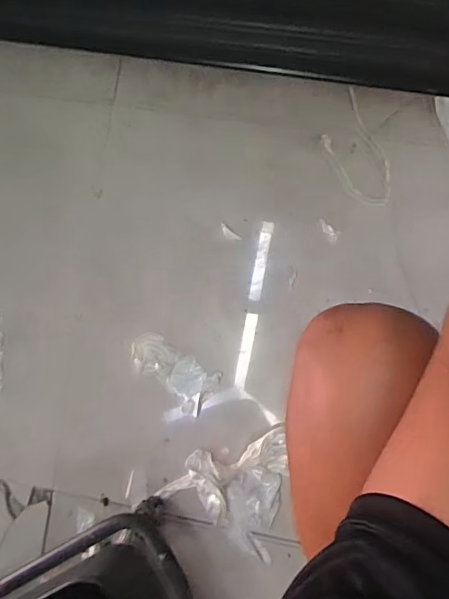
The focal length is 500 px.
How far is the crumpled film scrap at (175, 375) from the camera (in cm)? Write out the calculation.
Edges: (132, 343), (212, 394)
Actual span ≈ 14.1 cm
Span in pixels = √((212 − 132)² + (394 − 343)²) = 95 px
Depth = focal length × actual span ÷ span in pixels = 500 × 14.1 ÷ 95 = 74.2 cm
